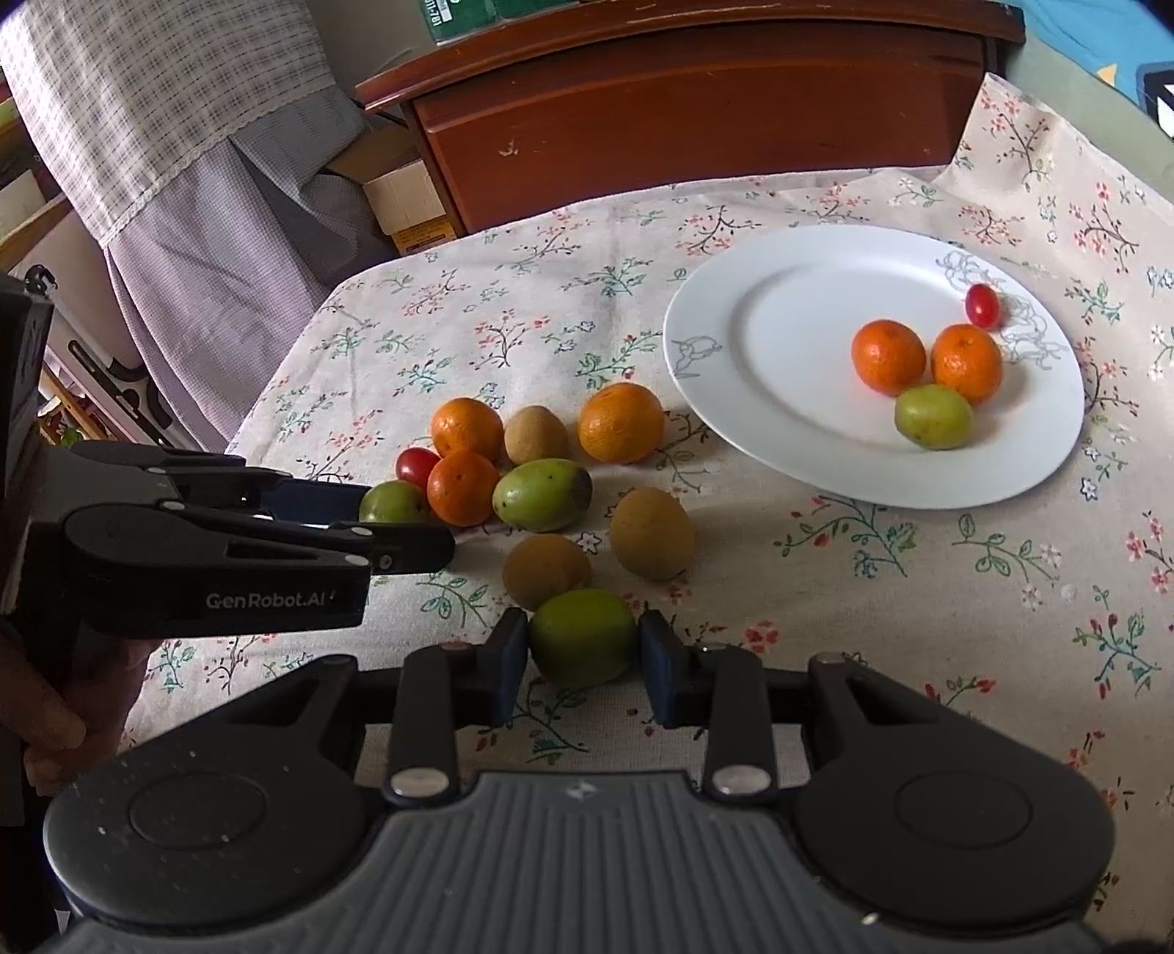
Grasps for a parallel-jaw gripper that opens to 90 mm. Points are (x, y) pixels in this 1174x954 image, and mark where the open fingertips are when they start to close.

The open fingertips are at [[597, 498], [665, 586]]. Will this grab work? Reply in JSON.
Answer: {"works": false, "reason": "blocked"}

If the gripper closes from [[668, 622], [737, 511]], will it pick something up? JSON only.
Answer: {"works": false, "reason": "slips"}

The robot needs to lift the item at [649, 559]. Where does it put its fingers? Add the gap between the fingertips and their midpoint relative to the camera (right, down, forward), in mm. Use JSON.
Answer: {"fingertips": [[586, 569], [723, 527]], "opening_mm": 50, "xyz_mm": [26, 19, 185]}

